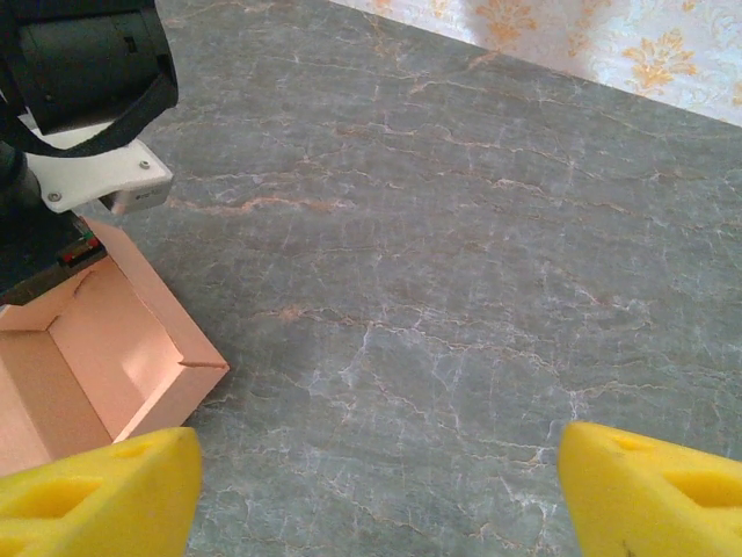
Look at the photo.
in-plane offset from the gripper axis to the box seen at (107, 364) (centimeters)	left: 19.4, down: 12.8
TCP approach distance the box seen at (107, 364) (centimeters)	19.5
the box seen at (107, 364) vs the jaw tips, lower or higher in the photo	higher
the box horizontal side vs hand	left
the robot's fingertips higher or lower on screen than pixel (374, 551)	higher
